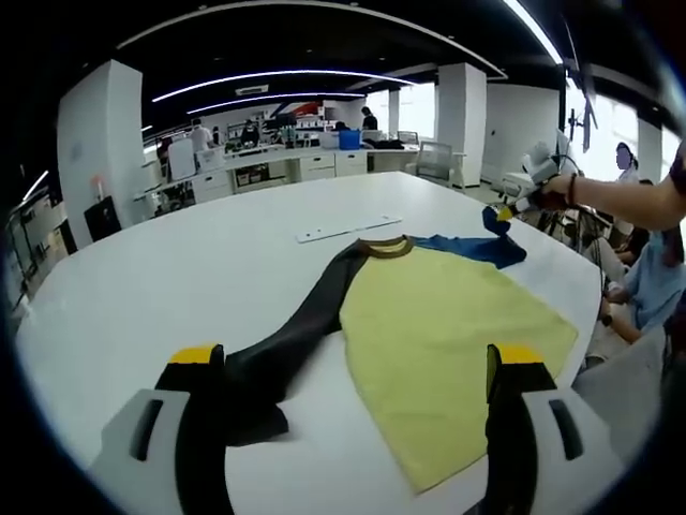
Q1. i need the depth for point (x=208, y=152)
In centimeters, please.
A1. 162.7 centimeters

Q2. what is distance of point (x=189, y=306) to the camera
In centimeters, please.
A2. 33.0 centimeters

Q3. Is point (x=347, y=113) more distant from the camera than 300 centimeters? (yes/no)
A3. yes

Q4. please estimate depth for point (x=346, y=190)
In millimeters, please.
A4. 898 millimeters

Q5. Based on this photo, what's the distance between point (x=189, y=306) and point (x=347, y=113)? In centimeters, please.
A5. 729.5 centimeters

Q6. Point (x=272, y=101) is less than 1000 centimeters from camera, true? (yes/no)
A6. yes

